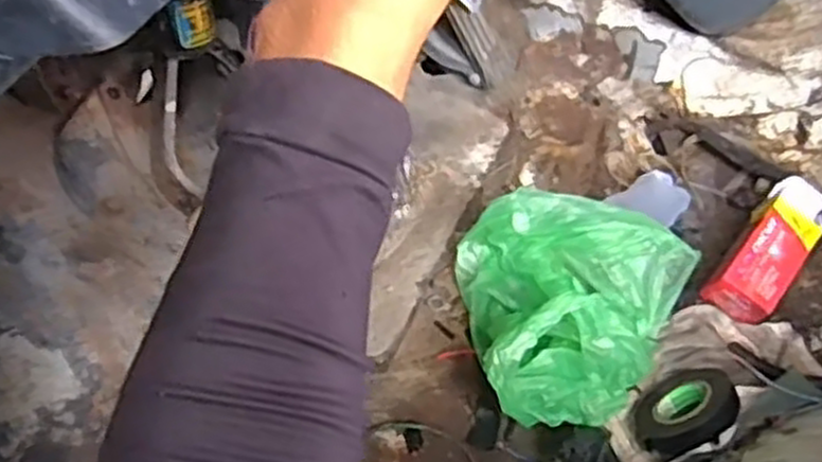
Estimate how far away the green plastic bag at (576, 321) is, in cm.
54.6
